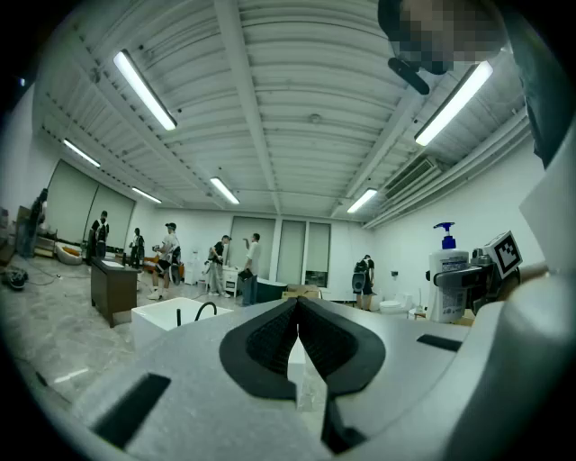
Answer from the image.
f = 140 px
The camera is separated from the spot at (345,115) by 1.28 metres.
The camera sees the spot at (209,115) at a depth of 1.32 metres.
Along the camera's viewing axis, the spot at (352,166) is 2.14 metres out.
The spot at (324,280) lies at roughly 4.09 metres from the camera.
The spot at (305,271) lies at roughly 4.10 metres from the camera.
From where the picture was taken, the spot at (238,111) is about 1.30 metres away.
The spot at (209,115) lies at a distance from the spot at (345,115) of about 1.74 metres.
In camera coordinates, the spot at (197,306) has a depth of 1.29 metres.
